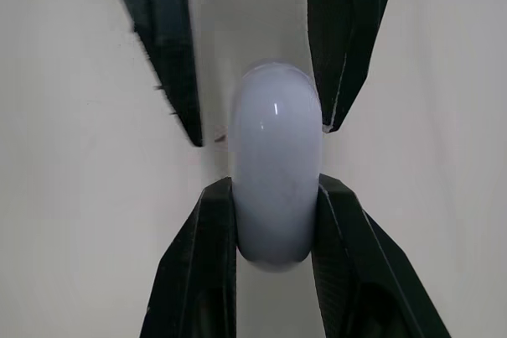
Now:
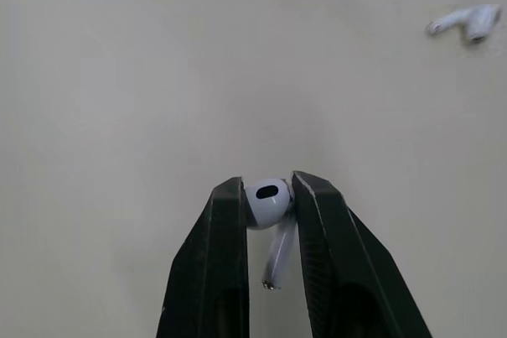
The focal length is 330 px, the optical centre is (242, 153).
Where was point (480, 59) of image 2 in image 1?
out of view
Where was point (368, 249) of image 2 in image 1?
on the gripper
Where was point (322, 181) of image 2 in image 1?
on the gripper
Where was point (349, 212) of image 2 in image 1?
on the gripper
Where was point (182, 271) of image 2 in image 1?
on the gripper
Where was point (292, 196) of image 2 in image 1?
on the gripper
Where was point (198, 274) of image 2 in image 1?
on the gripper
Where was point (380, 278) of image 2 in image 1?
on the gripper
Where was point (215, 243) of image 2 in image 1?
on the gripper
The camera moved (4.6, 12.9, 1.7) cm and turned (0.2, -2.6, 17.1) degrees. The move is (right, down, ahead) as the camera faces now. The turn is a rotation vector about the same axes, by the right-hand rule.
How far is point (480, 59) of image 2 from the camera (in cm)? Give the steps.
Match in image 1: out of view, so can't triangulate
Estimated depth ~ 16.6 cm
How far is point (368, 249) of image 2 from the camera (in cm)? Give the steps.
Match in image 1: it moves with the camera, so can't triangulate
Estimated depth ~ 6.6 cm
